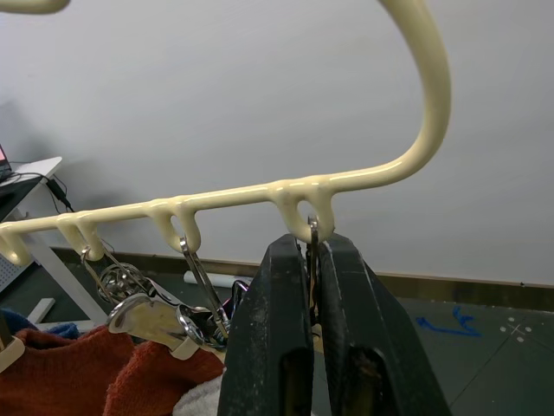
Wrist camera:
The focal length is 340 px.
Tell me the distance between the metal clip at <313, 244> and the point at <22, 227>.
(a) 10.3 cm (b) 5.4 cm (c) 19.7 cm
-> a
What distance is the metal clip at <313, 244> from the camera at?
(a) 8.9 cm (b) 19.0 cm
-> a
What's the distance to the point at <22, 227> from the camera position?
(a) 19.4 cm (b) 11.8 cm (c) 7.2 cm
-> b
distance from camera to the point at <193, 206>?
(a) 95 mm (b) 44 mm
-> a
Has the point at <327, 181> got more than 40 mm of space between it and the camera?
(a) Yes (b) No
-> a
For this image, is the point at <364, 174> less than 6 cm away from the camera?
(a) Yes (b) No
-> b
